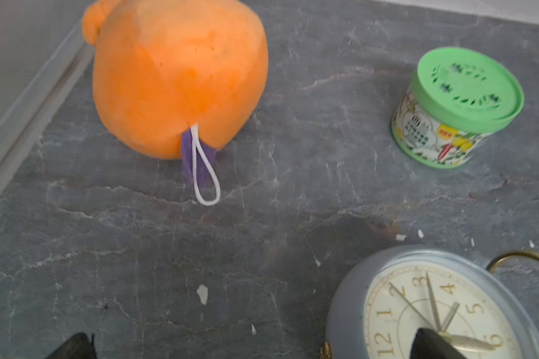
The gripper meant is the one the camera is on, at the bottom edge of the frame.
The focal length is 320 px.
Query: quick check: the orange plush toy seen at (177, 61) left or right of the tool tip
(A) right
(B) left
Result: (B)
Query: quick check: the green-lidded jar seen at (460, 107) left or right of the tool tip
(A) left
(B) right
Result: (B)
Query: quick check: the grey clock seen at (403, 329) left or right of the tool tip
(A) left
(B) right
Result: (B)
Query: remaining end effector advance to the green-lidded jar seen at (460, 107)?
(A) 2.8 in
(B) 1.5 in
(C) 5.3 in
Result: (C)
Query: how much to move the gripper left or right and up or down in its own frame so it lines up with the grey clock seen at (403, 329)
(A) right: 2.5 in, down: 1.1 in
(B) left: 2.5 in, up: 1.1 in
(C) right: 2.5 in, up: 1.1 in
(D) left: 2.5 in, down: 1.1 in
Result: (A)
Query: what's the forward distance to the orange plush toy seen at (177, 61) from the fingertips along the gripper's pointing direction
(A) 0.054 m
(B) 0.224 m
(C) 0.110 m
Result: (C)
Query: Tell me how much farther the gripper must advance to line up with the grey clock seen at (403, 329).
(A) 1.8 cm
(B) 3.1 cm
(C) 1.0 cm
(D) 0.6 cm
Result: (B)
